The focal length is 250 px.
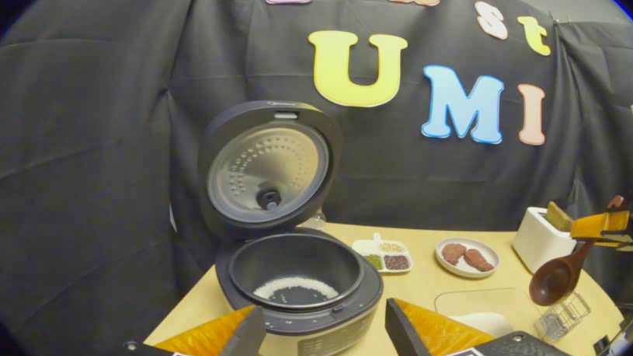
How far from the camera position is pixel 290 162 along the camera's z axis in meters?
0.445

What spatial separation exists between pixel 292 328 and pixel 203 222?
843mm

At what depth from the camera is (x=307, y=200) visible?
0.509 m

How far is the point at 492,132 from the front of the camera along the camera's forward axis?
79.3 cm

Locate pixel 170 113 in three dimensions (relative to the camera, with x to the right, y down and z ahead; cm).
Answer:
(-57.0, -28.9, 82.1)

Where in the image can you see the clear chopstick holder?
(562, 316)

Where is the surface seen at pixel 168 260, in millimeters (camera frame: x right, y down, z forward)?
(-615, 378, 837)

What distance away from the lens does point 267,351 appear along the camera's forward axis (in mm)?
277

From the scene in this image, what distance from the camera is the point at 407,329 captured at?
0.095 m

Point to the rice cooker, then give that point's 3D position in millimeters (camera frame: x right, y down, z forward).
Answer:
(300, 289), at (-34, 251, 448)

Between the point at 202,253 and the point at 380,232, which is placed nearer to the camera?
the point at 380,232

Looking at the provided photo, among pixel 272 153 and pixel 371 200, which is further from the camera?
pixel 371 200

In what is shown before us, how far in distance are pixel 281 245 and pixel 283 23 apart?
86.8cm

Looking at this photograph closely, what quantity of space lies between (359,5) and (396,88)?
40.9cm

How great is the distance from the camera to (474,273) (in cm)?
53.6

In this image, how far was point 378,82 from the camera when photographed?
800 mm

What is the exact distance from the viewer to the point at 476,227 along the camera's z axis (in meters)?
0.916

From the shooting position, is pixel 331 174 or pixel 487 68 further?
pixel 487 68

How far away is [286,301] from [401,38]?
0.977 meters
